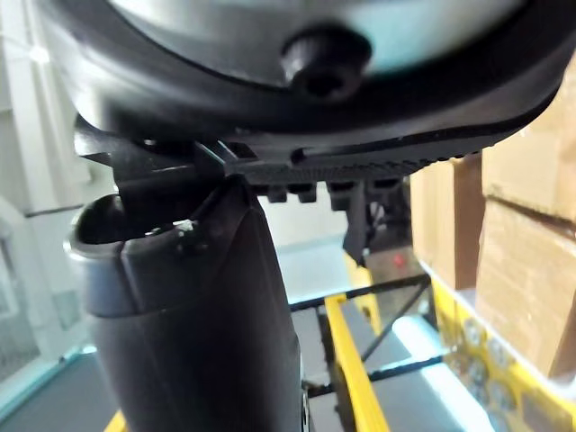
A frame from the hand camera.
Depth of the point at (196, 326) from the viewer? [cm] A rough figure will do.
6 centimeters

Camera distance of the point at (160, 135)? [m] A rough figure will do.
0.06 meters

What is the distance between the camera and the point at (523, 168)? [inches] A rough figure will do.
13 inches

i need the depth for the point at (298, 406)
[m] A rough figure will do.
0.10 meters

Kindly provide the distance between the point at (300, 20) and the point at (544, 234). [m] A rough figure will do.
0.42 meters

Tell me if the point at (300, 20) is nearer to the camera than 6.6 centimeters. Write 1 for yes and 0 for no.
1

